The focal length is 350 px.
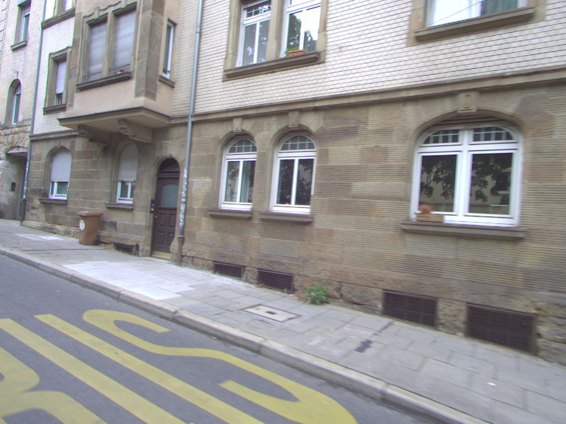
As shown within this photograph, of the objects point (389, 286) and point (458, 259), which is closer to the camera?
point (458, 259)

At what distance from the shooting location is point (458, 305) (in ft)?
16.8

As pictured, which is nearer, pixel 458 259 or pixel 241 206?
pixel 458 259

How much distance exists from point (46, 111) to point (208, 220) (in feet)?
28.8

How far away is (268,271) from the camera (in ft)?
23.3

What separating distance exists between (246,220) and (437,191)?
918 cm

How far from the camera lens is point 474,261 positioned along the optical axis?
5.10 m

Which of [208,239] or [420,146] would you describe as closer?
[420,146]

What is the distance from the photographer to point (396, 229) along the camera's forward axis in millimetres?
5811

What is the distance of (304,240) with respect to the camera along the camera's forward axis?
22.3ft

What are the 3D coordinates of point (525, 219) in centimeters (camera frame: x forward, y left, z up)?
(479, -346, -10)

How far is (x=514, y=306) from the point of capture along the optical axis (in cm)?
471

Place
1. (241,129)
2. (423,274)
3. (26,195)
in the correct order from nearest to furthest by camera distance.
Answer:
1. (423,274)
2. (241,129)
3. (26,195)

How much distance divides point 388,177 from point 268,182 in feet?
8.58

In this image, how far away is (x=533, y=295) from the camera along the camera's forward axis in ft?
15.2

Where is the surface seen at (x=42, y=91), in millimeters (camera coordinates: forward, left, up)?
(13371, 8738, 4219)

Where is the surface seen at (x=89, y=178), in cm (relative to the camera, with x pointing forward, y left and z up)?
(1121, 597, 99)

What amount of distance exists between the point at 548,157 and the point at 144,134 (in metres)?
8.85

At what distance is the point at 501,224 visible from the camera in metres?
5.15

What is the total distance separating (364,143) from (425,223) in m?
1.78

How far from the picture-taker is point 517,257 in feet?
15.8

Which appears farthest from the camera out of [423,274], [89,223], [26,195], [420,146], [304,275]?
[26,195]

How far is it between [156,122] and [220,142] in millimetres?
2019
